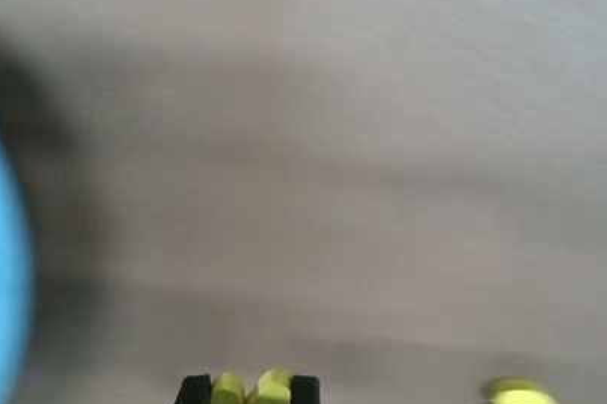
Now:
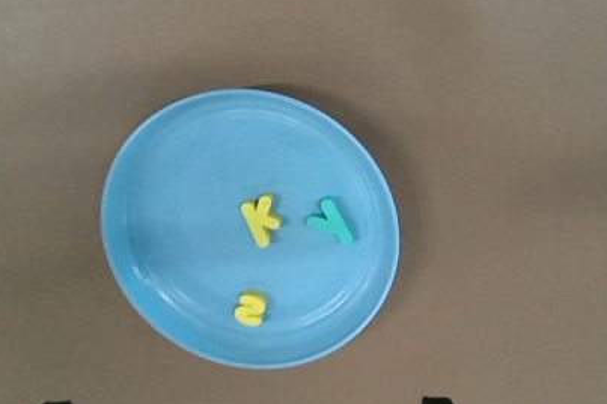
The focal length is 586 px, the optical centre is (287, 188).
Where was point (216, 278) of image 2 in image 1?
out of view
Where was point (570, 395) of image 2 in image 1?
out of view
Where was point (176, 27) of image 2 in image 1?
out of view
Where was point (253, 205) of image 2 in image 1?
out of view
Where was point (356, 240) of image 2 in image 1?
out of view
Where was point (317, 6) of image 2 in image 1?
out of view
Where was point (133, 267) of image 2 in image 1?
out of view
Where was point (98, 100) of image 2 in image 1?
out of view
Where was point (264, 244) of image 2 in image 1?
out of view
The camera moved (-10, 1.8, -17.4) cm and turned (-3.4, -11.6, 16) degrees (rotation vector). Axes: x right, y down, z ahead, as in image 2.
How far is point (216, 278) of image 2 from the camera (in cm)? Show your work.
In image 1: out of view, so can't triangulate
Depth by eye ≈ 41.5 cm
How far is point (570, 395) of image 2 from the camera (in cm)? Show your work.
In image 1: out of view, so can't triangulate
Depth by eye ≈ 41.1 cm
